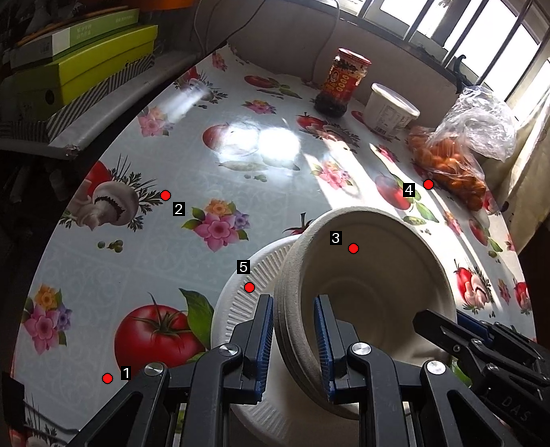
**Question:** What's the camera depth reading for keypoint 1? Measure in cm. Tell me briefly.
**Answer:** 11.7 centimetres from the camera.

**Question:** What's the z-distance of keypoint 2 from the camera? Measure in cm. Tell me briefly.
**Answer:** About 22.4 centimetres from the camera.

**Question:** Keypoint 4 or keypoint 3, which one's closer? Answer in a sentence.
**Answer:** I'd say keypoint 3.

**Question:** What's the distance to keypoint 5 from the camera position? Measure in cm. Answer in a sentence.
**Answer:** I'd estimate 16.3 centimetres.

